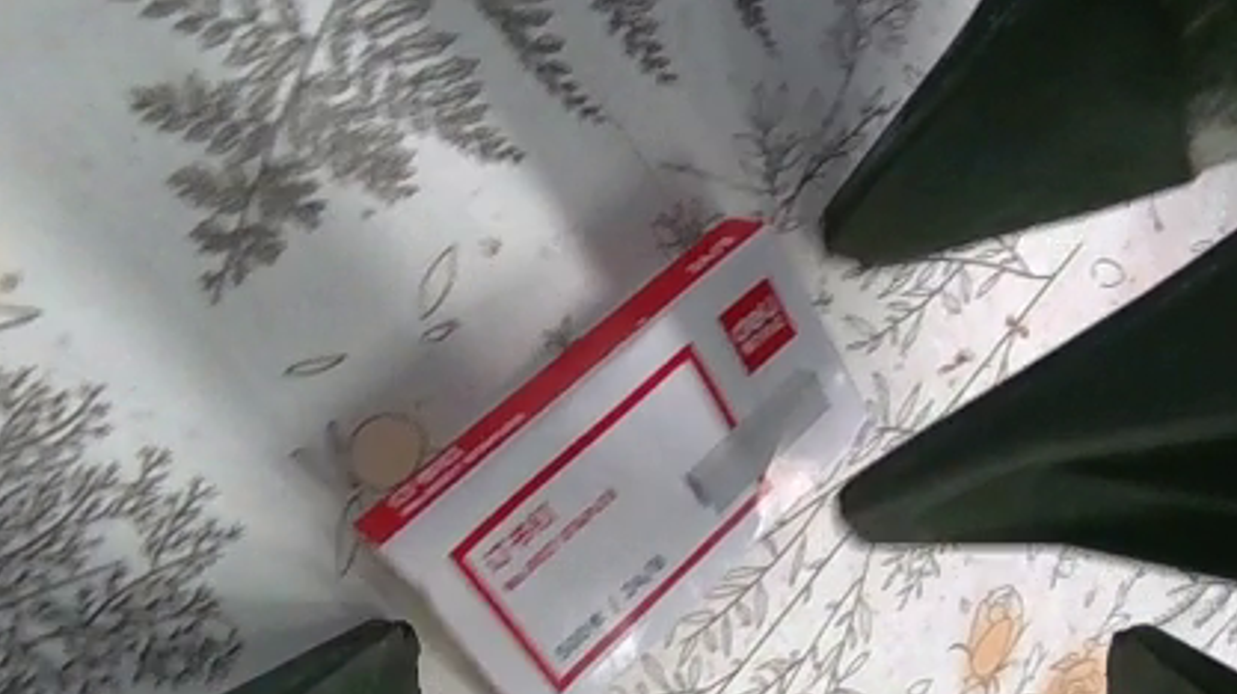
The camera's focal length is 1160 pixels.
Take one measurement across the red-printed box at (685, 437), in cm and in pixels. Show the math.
Physical span: about 6.9 cm
Endpoints: (453, 630), (821, 325)
Apparent span = sqrt((821 - 453)^2 + (630 - 325)^2) = 478 px
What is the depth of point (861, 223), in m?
0.170
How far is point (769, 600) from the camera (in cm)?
19.2
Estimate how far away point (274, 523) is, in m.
0.137
